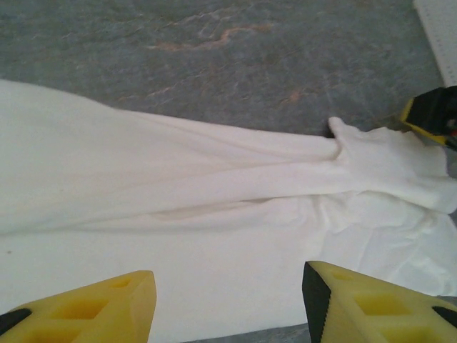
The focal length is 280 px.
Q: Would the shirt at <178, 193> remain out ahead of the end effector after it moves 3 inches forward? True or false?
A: True.
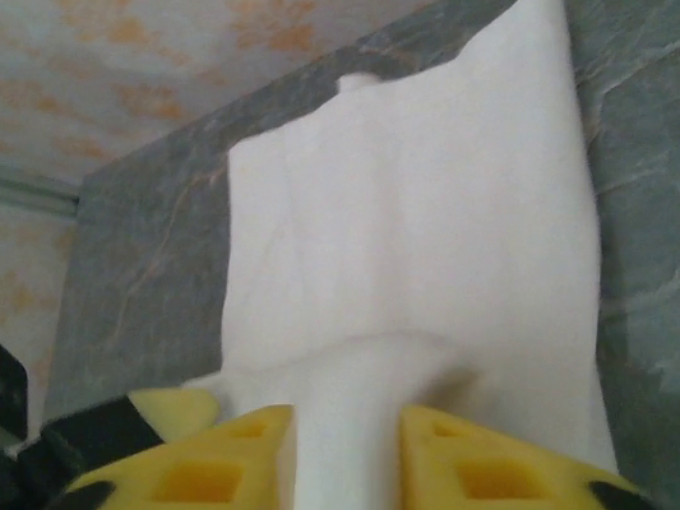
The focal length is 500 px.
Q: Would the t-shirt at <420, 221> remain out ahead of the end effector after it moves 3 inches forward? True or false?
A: True.
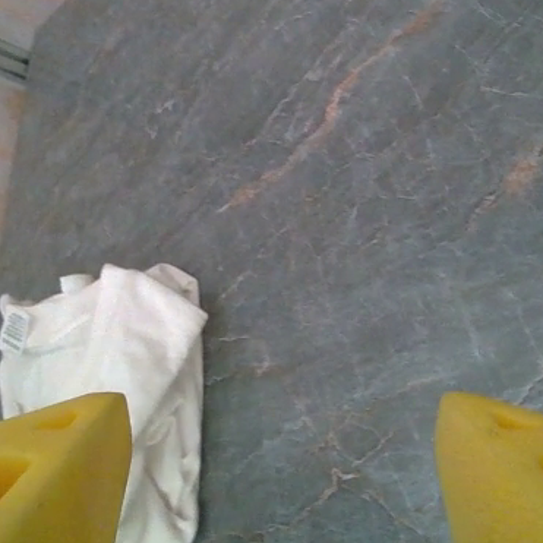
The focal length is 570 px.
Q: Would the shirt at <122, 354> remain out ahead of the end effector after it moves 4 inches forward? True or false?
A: True.
